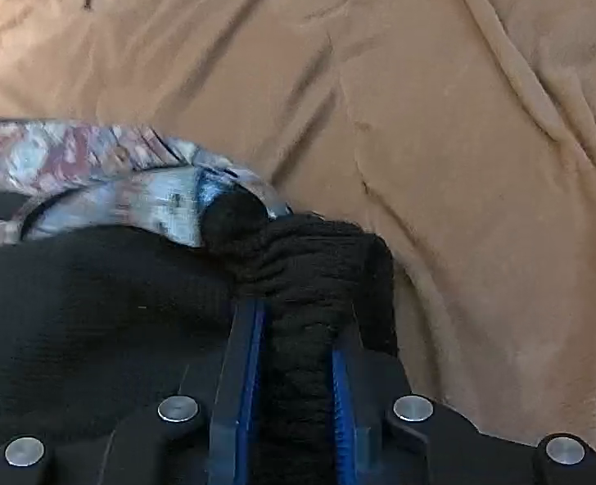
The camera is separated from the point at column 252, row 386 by 91 millimeters.
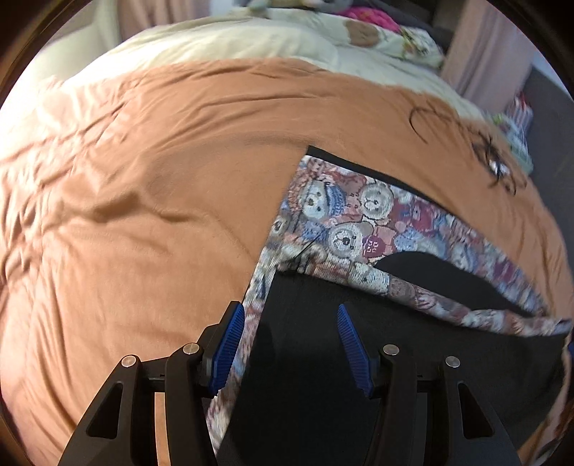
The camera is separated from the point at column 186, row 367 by 64 millimeters.
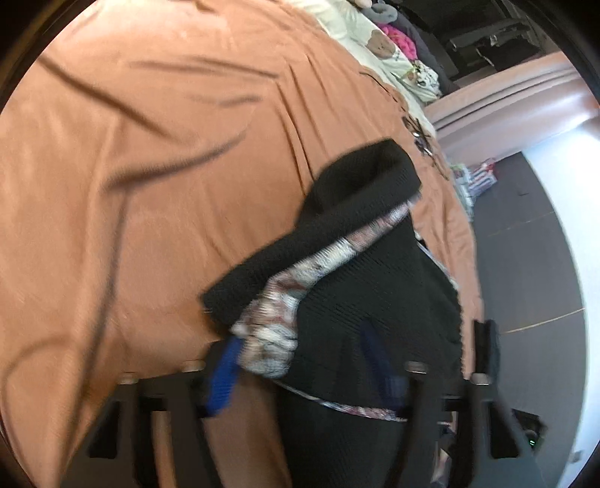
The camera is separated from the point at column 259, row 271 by 109 millimeters.
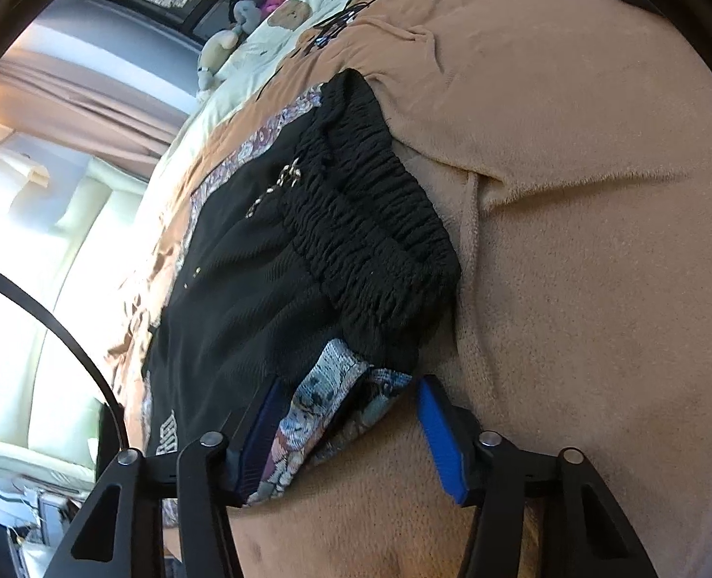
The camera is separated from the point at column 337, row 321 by 140 millimeters.
